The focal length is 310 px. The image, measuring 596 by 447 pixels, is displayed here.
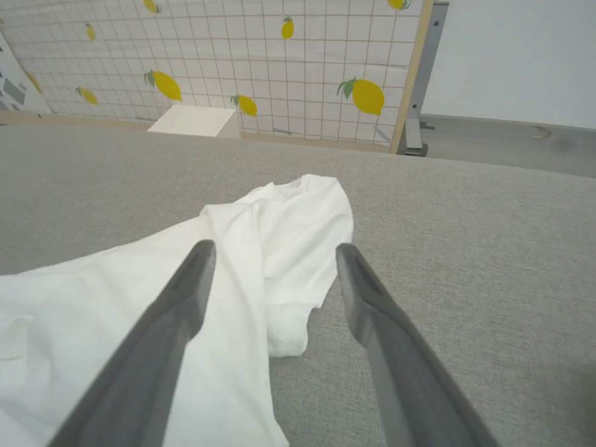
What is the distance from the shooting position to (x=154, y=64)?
85.1 centimetres

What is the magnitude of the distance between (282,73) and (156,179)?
587mm

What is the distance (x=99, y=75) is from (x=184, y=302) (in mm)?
1147

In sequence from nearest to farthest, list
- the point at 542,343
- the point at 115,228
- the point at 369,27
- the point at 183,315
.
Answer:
the point at 183,315, the point at 542,343, the point at 115,228, the point at 369,27

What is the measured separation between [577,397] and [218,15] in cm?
88.5

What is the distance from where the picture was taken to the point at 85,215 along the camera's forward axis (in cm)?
29.2

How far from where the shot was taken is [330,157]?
36.3cm

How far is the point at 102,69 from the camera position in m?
0.90

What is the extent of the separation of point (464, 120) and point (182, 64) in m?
0.86

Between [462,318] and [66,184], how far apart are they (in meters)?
0.41

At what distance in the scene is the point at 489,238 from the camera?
0.891 feet

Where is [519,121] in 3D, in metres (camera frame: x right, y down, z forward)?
(0.641, -0.294, 0.936)

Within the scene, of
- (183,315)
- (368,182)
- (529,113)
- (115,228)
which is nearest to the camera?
(183,315)

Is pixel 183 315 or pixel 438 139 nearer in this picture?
pixel 183 315

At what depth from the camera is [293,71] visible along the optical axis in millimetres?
786

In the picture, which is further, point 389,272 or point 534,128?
point 534,128

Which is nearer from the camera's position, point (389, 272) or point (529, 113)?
point (389, 272)

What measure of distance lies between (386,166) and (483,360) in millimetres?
210

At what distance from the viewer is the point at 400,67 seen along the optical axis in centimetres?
72.6

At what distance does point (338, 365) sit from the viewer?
19.9cm

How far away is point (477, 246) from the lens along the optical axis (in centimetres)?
26.4

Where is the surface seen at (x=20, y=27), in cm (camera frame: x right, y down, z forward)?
(-86.5, -61.8, 83.3)

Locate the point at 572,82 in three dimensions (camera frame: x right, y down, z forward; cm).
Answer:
(70.9, -36.6, 83.1)
